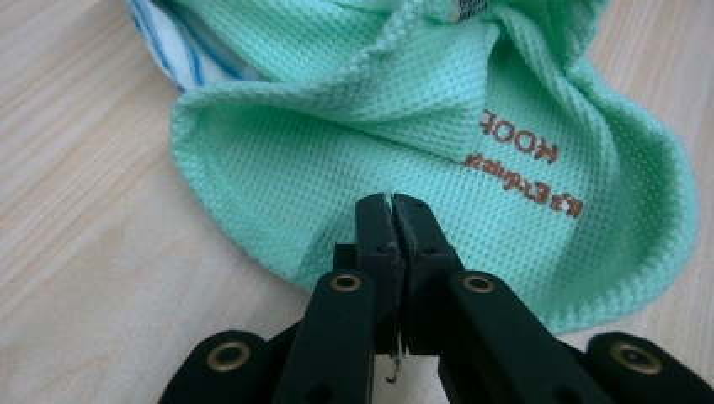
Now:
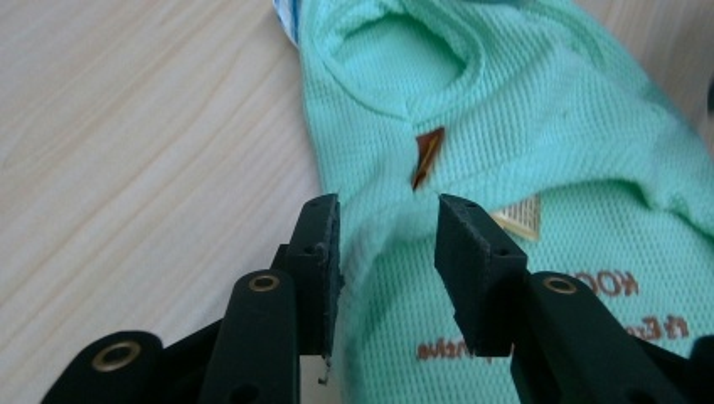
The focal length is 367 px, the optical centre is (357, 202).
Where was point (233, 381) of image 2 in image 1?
on the gripper
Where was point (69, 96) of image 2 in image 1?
out of view
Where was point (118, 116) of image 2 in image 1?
out of view
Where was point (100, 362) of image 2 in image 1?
on the gripper
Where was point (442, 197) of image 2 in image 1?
on the gripper
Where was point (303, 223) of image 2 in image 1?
on the gripper
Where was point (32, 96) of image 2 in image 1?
out of view
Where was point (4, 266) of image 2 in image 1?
out of view
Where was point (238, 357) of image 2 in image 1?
on the gripper
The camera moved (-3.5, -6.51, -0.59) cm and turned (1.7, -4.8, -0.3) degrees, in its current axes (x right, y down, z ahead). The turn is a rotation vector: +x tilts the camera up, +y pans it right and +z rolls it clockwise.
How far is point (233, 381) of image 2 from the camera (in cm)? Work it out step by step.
In image 1: it moves with the camera, so can't triangulate
Estimated depth ≈ 4.8 cm
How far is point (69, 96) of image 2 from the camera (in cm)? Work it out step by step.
In image 1: out of view, so can't triangulate
Estimated depth ≈ 17.6 cm
